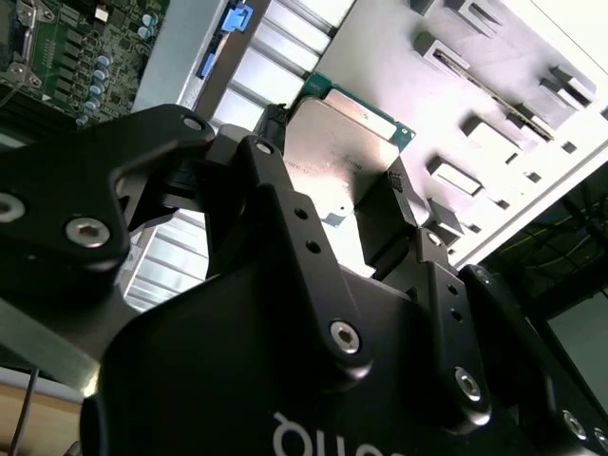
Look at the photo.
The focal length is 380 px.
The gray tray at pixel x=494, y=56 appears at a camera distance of 30.3 cm.
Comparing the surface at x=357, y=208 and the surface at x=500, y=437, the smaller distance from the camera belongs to the surface at x=500, y=437.
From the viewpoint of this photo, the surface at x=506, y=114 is 33.3 cm away.
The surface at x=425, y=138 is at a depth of 34.7 cm.
